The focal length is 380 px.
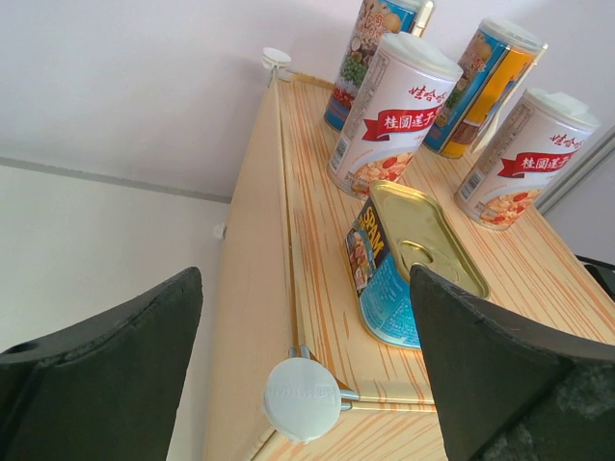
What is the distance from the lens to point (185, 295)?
0.129 m

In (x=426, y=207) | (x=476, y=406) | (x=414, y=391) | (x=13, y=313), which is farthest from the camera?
(x=13, y=313)

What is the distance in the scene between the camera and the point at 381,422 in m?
0.199

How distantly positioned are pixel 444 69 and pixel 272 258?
0.178 m

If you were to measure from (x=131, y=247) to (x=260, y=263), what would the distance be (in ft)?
1.151

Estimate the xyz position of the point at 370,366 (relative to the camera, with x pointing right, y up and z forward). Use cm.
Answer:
(3.3, -7.1, 19.4)

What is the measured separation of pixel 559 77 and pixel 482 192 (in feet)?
1.577

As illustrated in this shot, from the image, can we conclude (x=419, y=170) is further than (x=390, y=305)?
Yes

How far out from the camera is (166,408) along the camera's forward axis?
0.112 m

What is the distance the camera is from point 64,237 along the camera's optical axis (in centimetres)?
53.7

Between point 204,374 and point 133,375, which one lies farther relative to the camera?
point 204,374

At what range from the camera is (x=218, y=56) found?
1.794ft

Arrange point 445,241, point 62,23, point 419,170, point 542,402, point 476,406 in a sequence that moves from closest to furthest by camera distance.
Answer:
point 542,402 < point 476,406 < point 445,241 < point 419,170 < point 62,23

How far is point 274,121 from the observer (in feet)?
1.203

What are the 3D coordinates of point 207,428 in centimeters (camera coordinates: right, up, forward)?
(-11.2, -22.3, 41.8)

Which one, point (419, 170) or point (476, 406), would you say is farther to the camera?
point (419, 170)

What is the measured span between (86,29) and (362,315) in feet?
1.761

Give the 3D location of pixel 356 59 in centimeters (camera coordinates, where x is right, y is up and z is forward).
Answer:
(4.8, 16.9, 36.8)

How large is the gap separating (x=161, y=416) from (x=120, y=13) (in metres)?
0.550

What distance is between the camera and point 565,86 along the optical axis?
2.215ft

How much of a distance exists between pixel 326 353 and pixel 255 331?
8.9 cm

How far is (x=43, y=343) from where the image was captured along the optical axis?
0.259ft

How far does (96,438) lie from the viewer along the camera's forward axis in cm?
7.7
